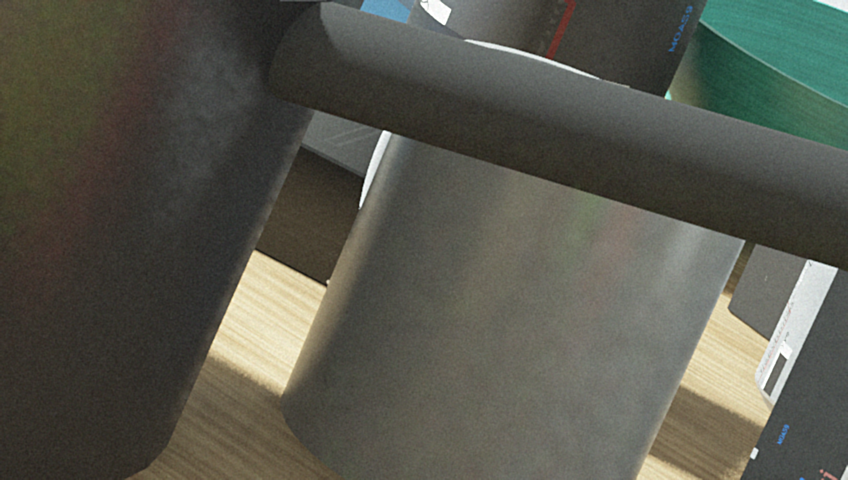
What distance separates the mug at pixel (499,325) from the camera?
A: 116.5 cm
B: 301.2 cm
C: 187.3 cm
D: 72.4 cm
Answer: D
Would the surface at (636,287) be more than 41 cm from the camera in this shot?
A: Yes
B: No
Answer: A
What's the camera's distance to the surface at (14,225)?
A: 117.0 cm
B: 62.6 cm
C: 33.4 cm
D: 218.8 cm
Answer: B
